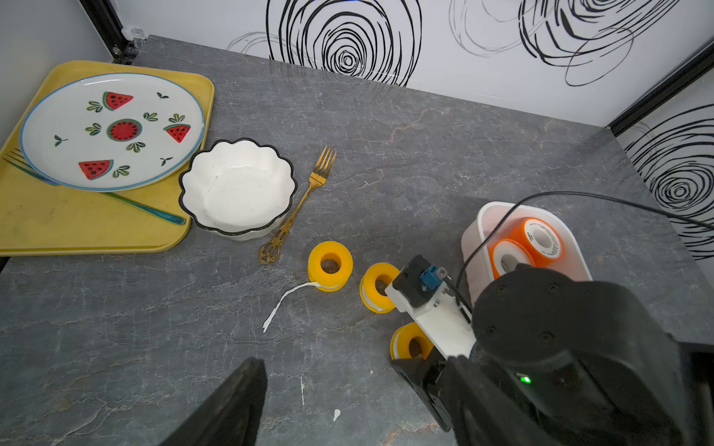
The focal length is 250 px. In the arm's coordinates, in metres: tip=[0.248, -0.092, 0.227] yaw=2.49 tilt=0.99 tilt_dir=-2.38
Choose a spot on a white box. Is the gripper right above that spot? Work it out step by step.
White box: pixel (482, 216)
Going straight down, the gripper lands at: (311, 370)
Error right in the image: about 0.233 m
Error up in the image: about 0.186 m
Image right, in the arm's axes = (cos(yaw), sin(yaw)) = (cos(2.49), sin(2.49)) = (-0.795, 0.606)
Image up, in the arm's axes = (-sin(yaw), cos(yaw)) = (-0.606, -0.795)
Move = error right * image right + error up * image up = 0.233 * (-0.795, 0.606) + 0.186 * (-0.606, -0.795) = (-0.298, -0.007) m
Target = tip + move = (0.248, -0.092) + (-0.298, -0.007) = (-0.050, -0.099) m
Distance to move = sqrt((-0.298)^2 + (-0.007)^2) = 0.298 m
Lined up (within 0.02 m)? 0.298 >= 0.02, so no
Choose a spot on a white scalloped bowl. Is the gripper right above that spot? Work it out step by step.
White scalloped bowl: pixel (237, 188)
Going straight down, the gripper lands at: (311, 370)
Error right in the image: about -0.123 m
Error up in the image: about 0.213 m
Image right, in the arm's axes = (cos(yaw), sin(yaw)) = (cos(2.49), sin(2.49)) = (-0.795, 0.606)
Image up, in the arm's axes = (-sin(yaw), cos(yaw)) = (-0.606, -0.795)
Move = error right * image right + error up * image up = -0.123 * (-0.795, 0.606) + 0.213 * (-0.606, -0.795) = (-0.031, -0.244) m
Target = tip + move = (0.248, -0.092) + (-0.031, -0.244) = (0.217, -0.336) m
Distance to move = sqrt((-0.031)^2 + (-0.244)^2) = 0.246 m
Lined up (within 0.02 m)? 0.246 >= 0.02, so no
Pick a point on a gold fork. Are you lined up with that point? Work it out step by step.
Gold fork: pixel (305, 197)
Going straight down, the gripper lands at: (311, 370)
Error right in the image: about -0.026 m
Error up in the image: about 0.218 m
Image right, in the arm's axes = (cos(yaw), sin(yaw)) = (cos(2.49), sin(2.49)) = (-0.795, 0.606)
Image up, in the arm's axes = (-sin(yaw), cos(yaw)) = (-0.606, -0.795)
Move = error right * image right + error up * image up = -0.026 * (-0.795, 0.606) + 0.218 * (-0.606, -0.795) = (-0.111, -0.189) m
Target = tip + move = (0.248, -0.092) + (-0.111, -0.189) = (0.137, -0.281) m
Distance to move = sqrt((-0.111)^2 + (-0.189)^2) = 0.219 m
Lined up (within 0.02 m)? 0.219 >= 0.02, so no
